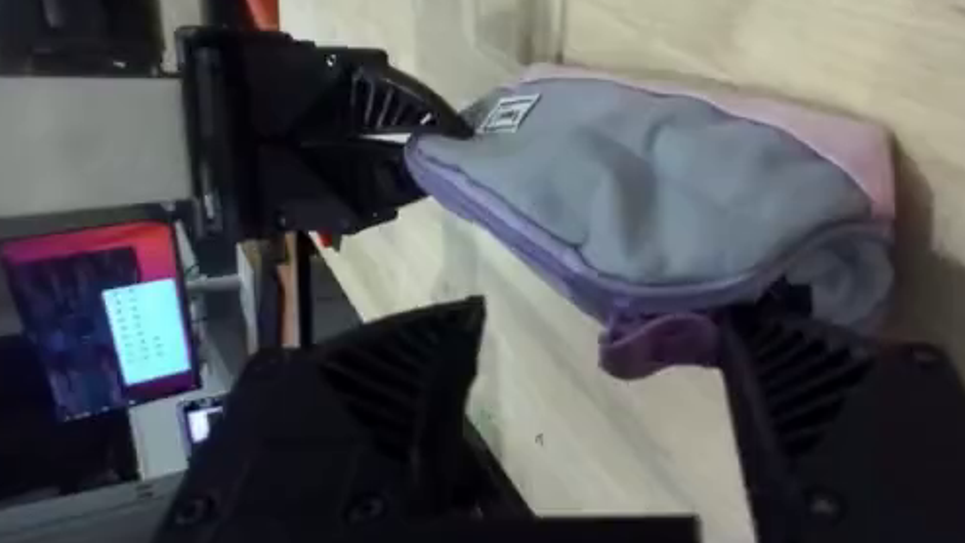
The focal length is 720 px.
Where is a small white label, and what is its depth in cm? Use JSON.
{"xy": [510, 110], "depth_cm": 31.8}
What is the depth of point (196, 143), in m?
0.334
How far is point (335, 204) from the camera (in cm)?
33.8
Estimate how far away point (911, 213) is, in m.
0.227
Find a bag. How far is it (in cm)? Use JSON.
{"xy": [674, 198], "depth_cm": 21.8}
